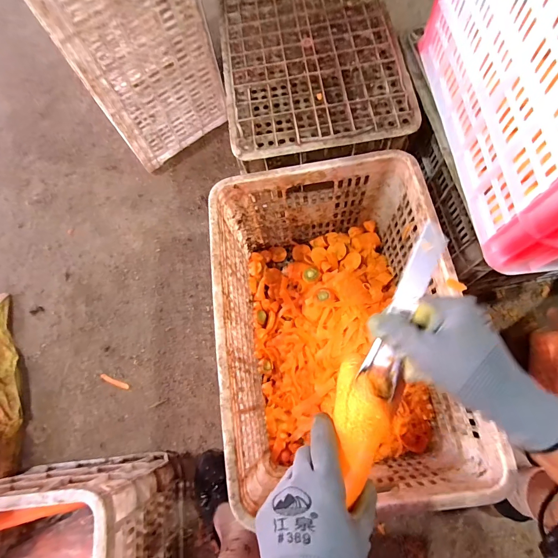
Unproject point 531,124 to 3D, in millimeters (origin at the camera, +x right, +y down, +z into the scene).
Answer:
(298, -182, 387)

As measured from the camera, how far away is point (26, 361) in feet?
2.51

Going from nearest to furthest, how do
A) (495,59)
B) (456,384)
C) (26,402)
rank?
(456,384) < (495,59) < (26,402)

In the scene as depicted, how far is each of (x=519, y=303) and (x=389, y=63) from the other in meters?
0.57

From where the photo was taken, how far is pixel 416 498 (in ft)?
1.31

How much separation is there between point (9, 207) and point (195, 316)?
624mm

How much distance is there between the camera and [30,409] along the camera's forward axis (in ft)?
2.42

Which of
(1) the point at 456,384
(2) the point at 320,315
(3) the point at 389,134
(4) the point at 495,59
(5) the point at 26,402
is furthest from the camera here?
(5) the point at 26,402

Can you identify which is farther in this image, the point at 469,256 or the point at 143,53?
the point at 143,53

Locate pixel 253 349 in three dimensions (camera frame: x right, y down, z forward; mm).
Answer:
(-52, 143, 665)

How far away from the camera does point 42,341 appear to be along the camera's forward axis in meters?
0.78

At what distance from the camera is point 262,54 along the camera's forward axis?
0.65 metres

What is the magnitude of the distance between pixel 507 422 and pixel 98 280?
85.7cm

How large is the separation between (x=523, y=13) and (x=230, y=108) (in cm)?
44.2

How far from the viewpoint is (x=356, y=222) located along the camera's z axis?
2.440 ft

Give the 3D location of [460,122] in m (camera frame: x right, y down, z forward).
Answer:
(0.294, -0.254, 0.532)

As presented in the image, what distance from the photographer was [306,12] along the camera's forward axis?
0.68 metres

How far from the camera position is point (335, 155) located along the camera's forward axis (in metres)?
0.62

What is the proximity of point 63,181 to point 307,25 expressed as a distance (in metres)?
0.75

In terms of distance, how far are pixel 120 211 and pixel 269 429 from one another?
2.200 ft

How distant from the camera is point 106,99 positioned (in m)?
0.69

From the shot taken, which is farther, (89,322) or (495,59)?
(89,322)

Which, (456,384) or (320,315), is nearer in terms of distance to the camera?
(456,384)
